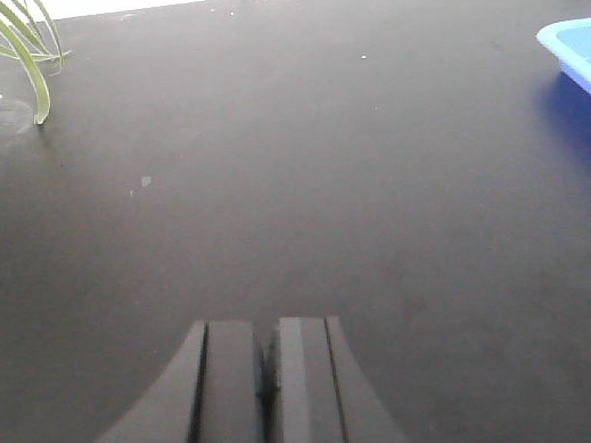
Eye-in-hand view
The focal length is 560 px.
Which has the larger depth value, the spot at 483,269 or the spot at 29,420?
spot at 483,269
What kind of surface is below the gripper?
It is a dark, smooth, mostly bare surface with a few small light specks on it.
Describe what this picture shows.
A gripper's dark jaws reach in from the bottom over a mostly empty dark surface, with part of a blue container at the upper right and some long, thin green leaves at the upper left.
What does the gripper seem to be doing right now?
The gripper isn't holding anything that can be seen and seems to be hovering over the surface, perhaps before or between tasks.
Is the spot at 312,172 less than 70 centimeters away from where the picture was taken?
yep
